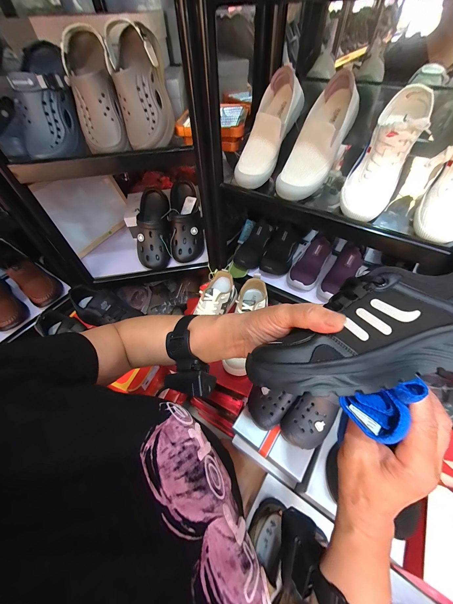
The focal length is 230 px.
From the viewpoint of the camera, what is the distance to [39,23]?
21.61 inches

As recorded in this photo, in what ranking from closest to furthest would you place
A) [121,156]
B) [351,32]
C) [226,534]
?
[226,534]
[121,156]
[351,32]

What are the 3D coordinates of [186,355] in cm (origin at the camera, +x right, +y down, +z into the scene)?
(-5.1, 6.9, 29.4)

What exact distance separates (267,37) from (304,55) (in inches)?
10.72

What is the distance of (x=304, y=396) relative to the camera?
1.963 ft

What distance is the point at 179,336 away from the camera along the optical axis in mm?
292

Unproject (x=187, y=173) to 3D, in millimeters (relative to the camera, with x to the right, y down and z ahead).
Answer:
(-171, -560, 996)

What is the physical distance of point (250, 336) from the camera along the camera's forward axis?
0.811ft

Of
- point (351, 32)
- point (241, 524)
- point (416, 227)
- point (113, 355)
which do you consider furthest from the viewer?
point (351, 32)

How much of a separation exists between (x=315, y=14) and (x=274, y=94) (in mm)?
338

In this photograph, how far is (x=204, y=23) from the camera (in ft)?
1.170

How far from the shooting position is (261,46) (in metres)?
0.519

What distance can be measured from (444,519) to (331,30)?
7.589 ft

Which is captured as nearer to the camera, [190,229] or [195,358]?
[195,358]

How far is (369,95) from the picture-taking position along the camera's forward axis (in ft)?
1.766

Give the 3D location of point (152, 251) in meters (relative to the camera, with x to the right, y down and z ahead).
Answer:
(-0.247, -0.169, 0.760)

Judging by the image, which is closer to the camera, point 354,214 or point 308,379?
point 308,379

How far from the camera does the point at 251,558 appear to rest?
205mm

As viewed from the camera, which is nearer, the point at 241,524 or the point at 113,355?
the point at 241,524

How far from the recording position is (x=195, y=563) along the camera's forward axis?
0.178 metres

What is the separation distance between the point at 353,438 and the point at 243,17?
1.009 meters

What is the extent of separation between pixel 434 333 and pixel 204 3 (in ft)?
1.769

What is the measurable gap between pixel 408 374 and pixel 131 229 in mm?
884
